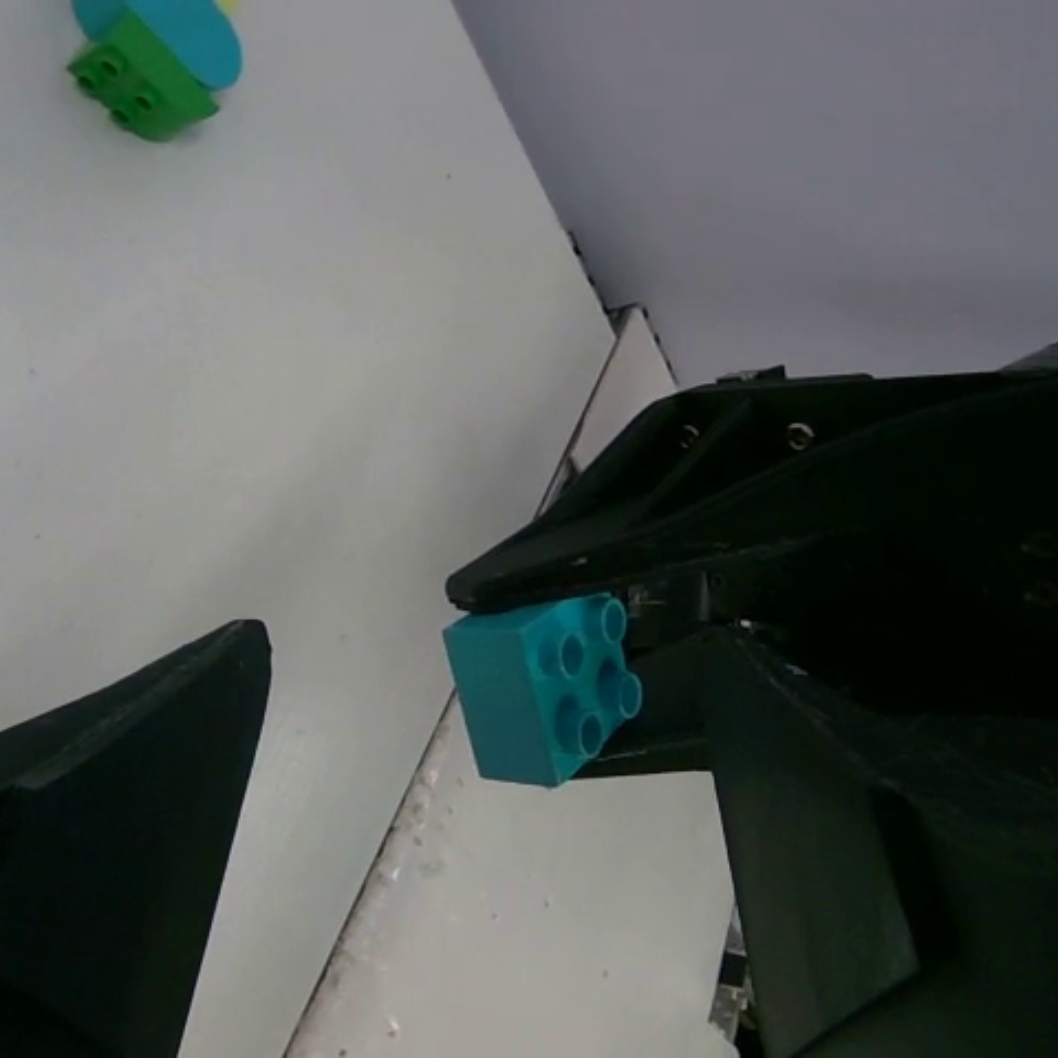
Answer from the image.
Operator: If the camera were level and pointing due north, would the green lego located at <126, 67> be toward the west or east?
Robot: west
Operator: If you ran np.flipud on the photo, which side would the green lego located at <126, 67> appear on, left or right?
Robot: left
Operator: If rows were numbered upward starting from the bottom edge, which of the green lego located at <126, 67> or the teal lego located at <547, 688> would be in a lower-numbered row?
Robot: the teal lego
